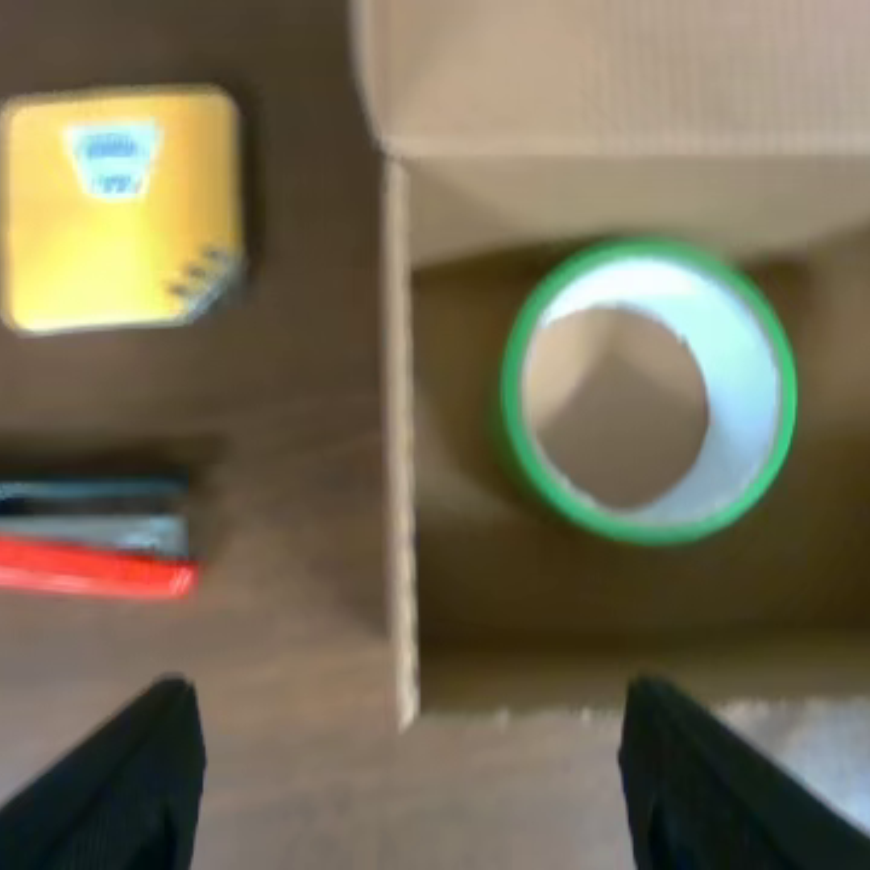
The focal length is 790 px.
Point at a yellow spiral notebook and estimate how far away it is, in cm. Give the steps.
Pixel: (117, 158)
Opposite edges: (114, 89), (123, 324)
Size in the image = √((123 − 114)² + (324 − 89)²) = 235 px
Real size ≈ 8.3 cm
Depth = focal length × real size / size in the image = 790 × 8.3 / 235 = 27.9 cm
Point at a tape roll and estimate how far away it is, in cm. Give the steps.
Pixel: (653, 279)
Opposite edges: (648, 240), (648, 544)
Size in the image = 544 − 240 = 304 px
Real size ≈ 9.3 cm
Depth = focal length × real size / size in the image = 790 × 9.3 / 304 = 24.2 cm
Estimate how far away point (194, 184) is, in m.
0.268
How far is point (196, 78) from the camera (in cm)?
28.6
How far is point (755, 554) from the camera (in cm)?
28.1
